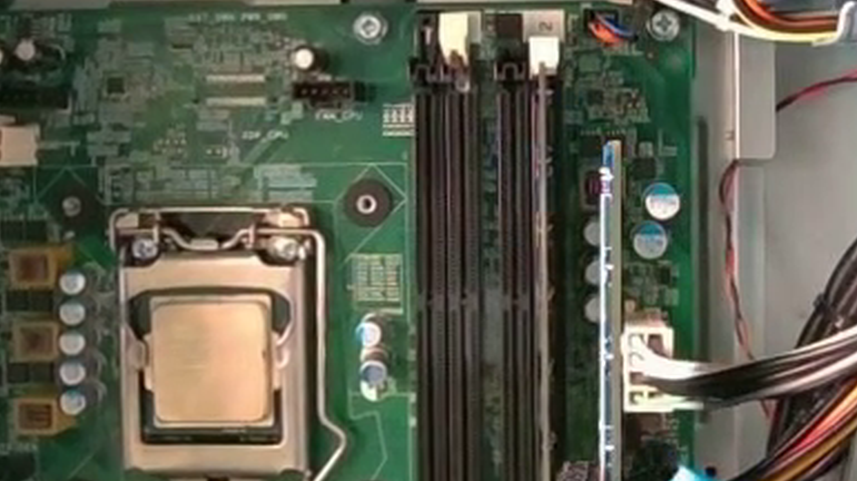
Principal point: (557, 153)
How is the processor socket positioned relative to the camera? Give its x, y, z in millimeters, where the axes are x forward, y right, z up. -> 215, -84, -52
